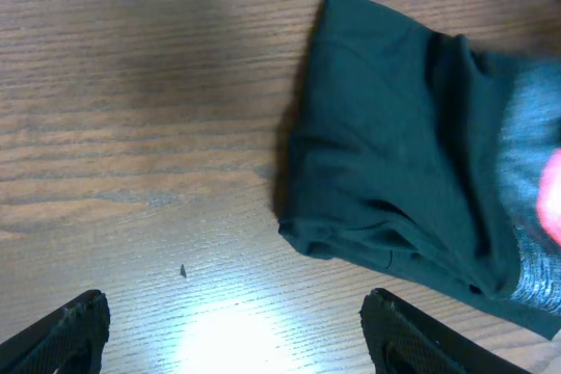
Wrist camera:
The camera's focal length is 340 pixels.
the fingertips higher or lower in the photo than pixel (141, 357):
Higher.
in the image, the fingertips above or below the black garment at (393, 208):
Below.
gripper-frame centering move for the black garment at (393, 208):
11 cm right, 5 cm down.
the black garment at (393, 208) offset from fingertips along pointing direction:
14 cm.
